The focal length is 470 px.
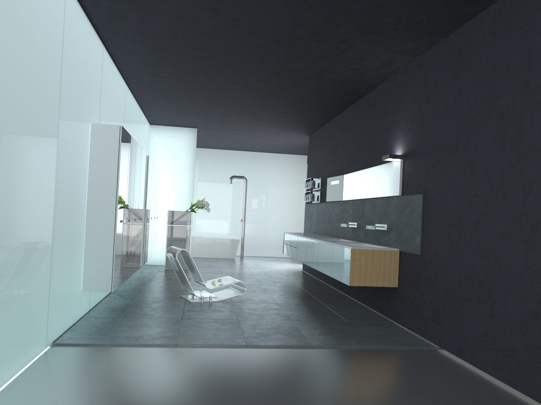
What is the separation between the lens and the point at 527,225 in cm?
418

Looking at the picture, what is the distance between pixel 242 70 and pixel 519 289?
5205 mm

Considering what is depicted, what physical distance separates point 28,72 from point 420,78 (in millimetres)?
4856

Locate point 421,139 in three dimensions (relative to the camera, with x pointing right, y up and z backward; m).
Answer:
(2.04, 0.99, -6.31)

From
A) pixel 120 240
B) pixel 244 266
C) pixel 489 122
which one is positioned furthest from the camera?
pixel 244 266

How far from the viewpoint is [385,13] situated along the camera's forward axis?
5.21 metres

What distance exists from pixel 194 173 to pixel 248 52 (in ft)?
21.1

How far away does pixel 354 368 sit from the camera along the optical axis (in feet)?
15.4

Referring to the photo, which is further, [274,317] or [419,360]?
[274,317]

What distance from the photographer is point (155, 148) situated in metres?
12.6

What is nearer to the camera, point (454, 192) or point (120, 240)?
point (454, 192)

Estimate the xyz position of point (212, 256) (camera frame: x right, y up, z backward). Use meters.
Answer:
(-1.91, -1.45, -15.44)

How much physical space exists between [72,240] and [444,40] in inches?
203

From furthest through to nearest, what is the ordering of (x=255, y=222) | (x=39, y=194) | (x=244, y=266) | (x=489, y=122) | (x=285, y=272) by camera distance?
1. (x=255, y=222)
2. (x=244, y=266)
3. (x=285, y=272)
4. (x=489, y=122)
5. (x=39, y=194)

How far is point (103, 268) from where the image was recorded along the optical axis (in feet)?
20.2

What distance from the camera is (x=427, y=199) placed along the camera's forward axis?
6.06 meters

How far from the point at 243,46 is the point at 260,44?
260 mm

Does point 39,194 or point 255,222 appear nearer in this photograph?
point 39,194

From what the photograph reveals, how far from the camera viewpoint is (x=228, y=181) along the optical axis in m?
16.7

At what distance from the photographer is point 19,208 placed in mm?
3906

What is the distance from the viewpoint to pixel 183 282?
26.0 feet

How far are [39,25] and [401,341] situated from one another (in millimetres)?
5152

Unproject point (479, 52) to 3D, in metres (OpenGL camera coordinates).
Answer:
(2.26, 1.73, -5.06)
